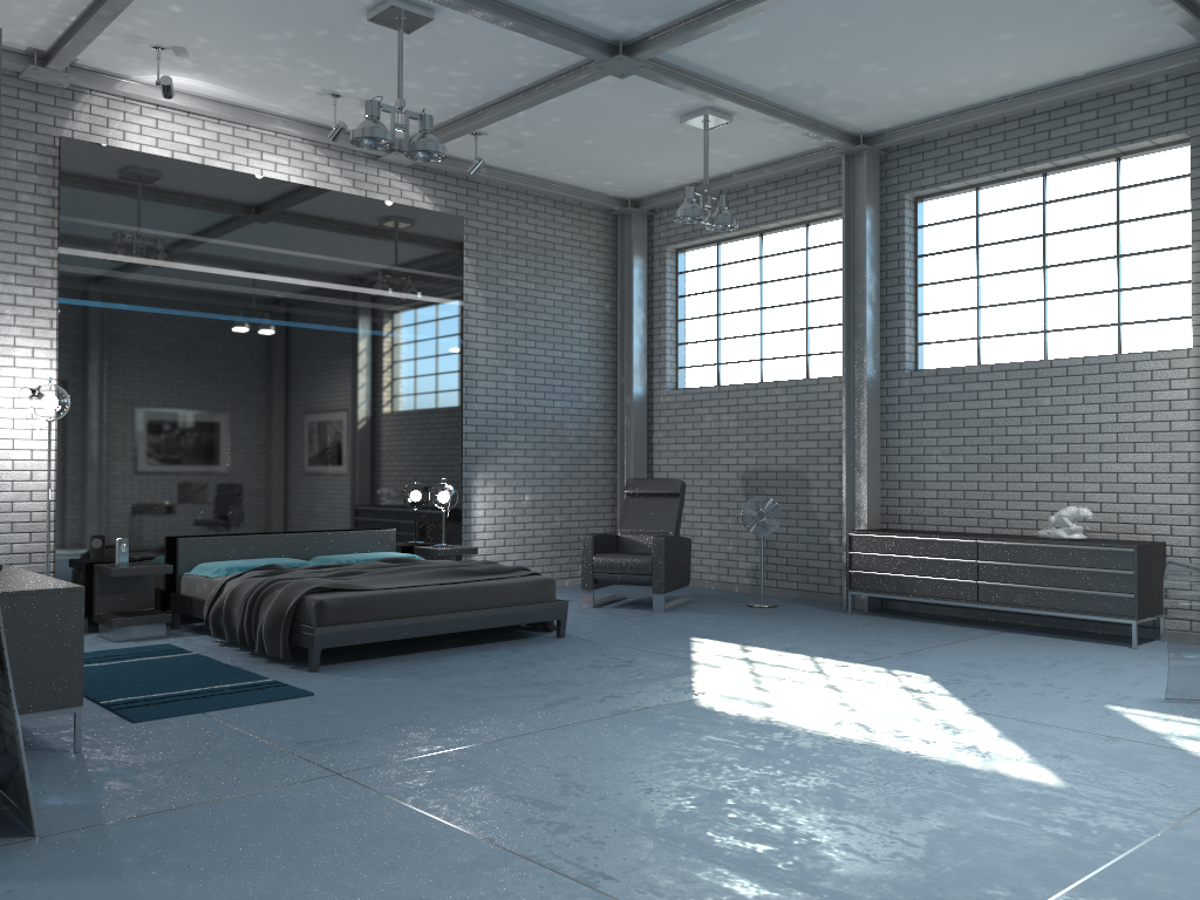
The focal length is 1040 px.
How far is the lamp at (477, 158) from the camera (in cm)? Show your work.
Opposite edges: (479, 130), (475, 173)
True size ≈ 36.6 cm
Size in the image = √((479 - 475)² + (173 - 130)²) = 43 px
Depth = focal length · true size / size in the image = 1040 · 36.6 / 43 = 885.2 cm
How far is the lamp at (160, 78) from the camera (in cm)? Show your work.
Opposite edges: (158, 45), (166, 99)
True size ≈ 37.3 cm
Size in the image = √((166 - 158)² + (99 - 45)²) = 55 px
Depth = focal length · true size / size in the image = 1040 · 37.3 / 55 = 705.3 cm
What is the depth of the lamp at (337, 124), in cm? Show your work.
Opposite edges: (337, 92), (336, 142)
True size ≈ 38.1 cm
Size in the image = √((337 - 336)² + (142 - 92)²) = 50 px
Depth = focal length · true size / size in the image = 1040 · 38.1 / 50 = 792.5 cm
